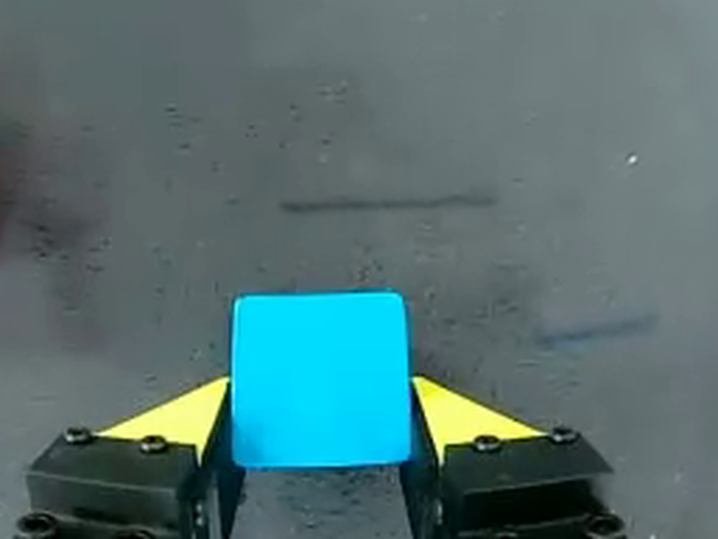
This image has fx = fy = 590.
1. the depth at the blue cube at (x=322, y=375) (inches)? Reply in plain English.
3.9 inches.
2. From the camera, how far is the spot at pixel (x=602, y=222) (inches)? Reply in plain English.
Estimated at 5.8 inches.
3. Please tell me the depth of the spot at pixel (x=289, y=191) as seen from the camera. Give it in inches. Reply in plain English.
It's about 5.5 inches away.
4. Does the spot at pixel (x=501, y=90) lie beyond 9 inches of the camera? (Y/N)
N
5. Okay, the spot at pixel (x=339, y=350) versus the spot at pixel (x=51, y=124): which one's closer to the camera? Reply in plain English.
The spot at pixel (x=339, y=350) is in front.
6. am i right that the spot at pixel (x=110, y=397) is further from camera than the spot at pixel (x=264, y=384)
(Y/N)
Y
